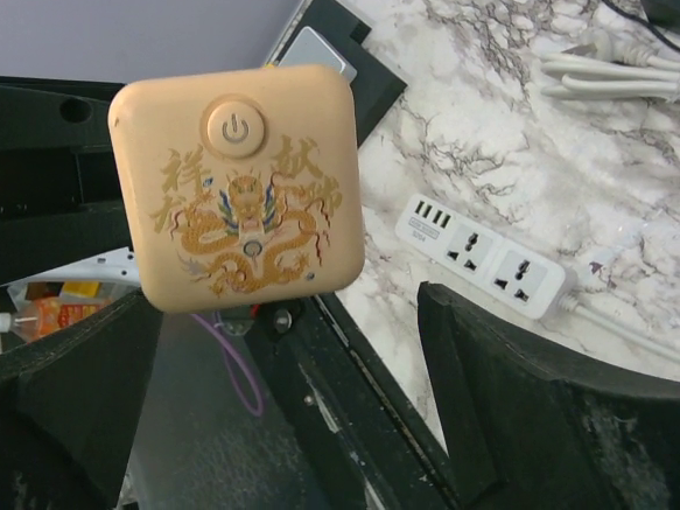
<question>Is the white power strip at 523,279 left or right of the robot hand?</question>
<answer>Pretty sure it's right.</answer>
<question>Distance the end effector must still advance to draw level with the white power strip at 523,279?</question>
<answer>About 5.0 inches.</answer>
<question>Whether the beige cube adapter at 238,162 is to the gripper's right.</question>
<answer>No</answer>
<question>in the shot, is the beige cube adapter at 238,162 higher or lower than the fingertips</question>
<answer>The beige cube adapter at 238,162 is higher in the shot.</answer>
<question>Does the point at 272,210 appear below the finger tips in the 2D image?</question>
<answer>No.</answer>
